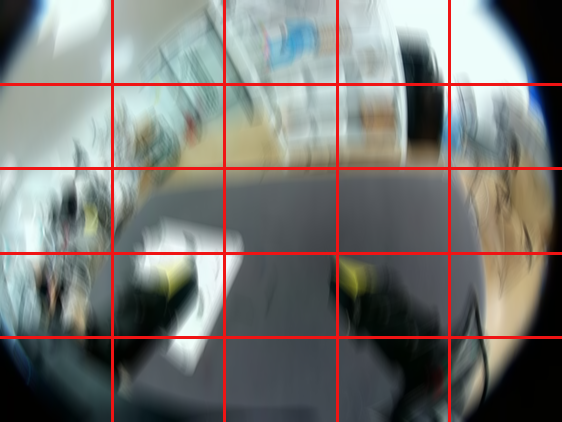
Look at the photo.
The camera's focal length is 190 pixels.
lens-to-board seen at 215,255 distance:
0.4 m
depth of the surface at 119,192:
2.9 m
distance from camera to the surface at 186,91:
2.9 m
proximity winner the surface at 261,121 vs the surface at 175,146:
the surface at 261,121
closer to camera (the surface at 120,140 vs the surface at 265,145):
the surface at 265,145
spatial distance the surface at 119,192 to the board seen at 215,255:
3.9 m
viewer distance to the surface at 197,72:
2.5 m
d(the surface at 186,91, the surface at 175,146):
1.1 m
